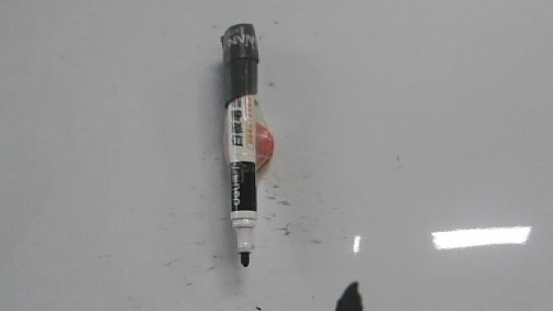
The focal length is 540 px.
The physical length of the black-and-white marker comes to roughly 5.4in.
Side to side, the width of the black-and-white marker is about 0.7in.
